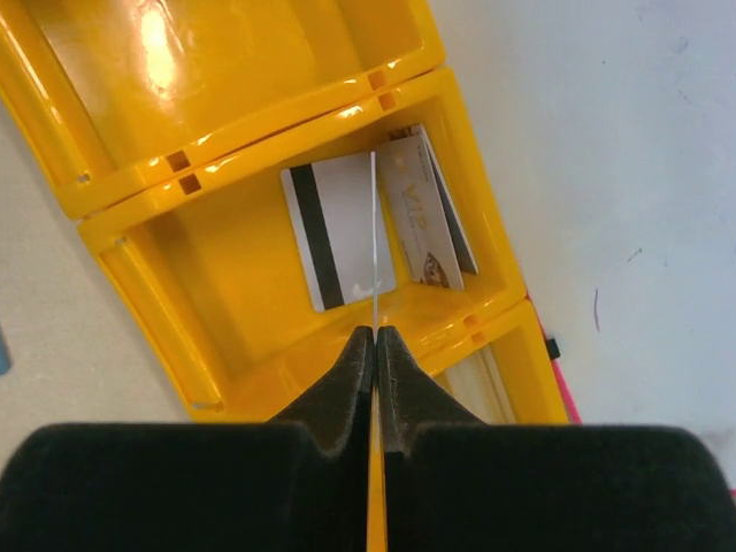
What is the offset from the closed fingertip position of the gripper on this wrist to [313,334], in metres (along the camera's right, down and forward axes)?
(-0.035, 0.017, 0.149)

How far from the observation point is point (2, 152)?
0.241 metres

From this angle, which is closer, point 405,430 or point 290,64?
point 405,430

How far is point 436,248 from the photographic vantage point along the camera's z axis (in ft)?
0.898

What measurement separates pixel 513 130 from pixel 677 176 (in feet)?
0.279

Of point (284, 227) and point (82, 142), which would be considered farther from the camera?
point (284, 227)

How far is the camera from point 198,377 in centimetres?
24.4

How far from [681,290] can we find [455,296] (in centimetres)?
12.6

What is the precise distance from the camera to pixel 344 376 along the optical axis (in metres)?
0.101

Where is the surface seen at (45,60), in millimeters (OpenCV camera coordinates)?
(-137, -92, 215)

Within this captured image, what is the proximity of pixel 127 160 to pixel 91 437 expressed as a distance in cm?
25.4

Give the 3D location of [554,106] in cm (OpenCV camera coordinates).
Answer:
(9.6, -8.7, 25.4)

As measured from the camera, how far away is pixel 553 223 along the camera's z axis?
282 mm

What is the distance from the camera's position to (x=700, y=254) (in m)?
0.257

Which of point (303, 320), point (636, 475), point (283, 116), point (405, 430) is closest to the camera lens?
point (636, 475)

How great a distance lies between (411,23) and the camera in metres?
0.216

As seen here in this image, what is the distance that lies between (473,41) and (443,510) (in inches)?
10.52

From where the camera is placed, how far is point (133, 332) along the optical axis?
0.272m

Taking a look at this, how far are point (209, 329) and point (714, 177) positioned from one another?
0.273 m

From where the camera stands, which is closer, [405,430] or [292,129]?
[405,430]

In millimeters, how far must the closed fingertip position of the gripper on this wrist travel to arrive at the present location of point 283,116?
104

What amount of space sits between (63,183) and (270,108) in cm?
9.8

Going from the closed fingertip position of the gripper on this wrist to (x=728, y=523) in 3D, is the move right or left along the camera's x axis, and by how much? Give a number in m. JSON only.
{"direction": "right", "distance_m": 0.020}

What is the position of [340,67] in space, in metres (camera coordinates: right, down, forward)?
(-0.015, -0.115, 0.276)

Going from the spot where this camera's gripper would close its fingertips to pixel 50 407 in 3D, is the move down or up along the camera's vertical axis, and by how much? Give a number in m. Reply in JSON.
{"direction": "down", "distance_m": 0.052}

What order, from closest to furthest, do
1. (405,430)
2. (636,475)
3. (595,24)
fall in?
(636,475) → (405,430) → (595,24)

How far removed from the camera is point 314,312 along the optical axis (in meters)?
0.298
